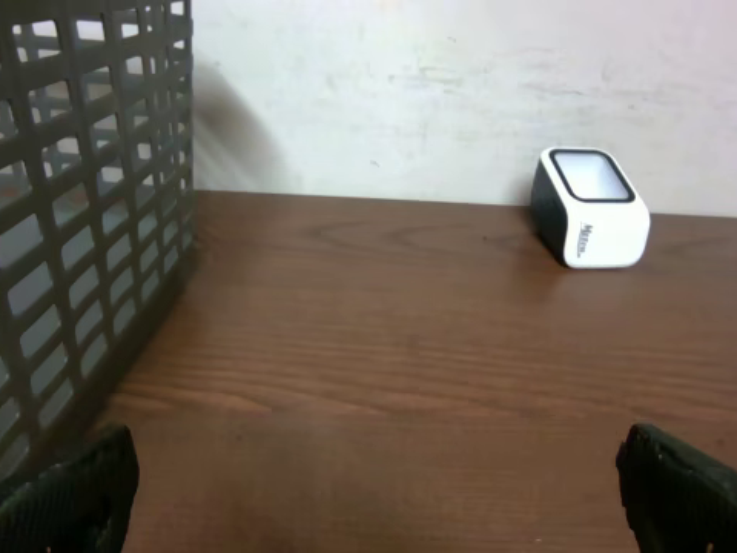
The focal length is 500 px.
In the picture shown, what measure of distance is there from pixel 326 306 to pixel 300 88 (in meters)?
0.270

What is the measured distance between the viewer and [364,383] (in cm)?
33.9

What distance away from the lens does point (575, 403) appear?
0.333m

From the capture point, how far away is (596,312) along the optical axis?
1.411 ft

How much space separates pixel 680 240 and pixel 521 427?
392 mm

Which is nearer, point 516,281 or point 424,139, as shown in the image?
point 516,281

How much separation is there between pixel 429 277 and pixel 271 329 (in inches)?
6.20

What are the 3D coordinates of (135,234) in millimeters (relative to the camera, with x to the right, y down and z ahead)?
(-144, -26, 309)

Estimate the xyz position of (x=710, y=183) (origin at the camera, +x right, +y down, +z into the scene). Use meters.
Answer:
(0.432, -0.118, 0.620)

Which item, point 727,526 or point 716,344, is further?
point 716,344

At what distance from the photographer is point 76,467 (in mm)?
79

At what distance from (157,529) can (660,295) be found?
1.469 feet

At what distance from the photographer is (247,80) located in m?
0.541

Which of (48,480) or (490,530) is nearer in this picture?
(48,480)

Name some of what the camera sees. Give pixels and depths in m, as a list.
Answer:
- scanner [590, 206]: 0.466 m

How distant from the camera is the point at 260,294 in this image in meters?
0.422

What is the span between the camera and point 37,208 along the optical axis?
208 millimetres

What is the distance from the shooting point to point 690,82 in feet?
1.814
